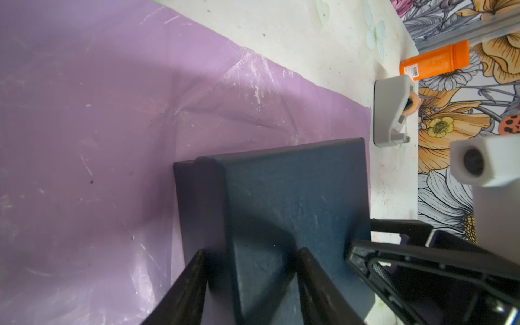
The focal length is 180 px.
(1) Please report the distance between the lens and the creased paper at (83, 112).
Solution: Around 97 mm.
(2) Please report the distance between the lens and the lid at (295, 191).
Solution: Around 100 mm.
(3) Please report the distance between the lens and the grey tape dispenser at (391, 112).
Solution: Around 333 mm.
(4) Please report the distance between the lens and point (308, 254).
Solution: Around 89 mm.
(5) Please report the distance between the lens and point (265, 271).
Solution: Around 84 mm.
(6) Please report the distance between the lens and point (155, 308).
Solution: Around 61 mm.
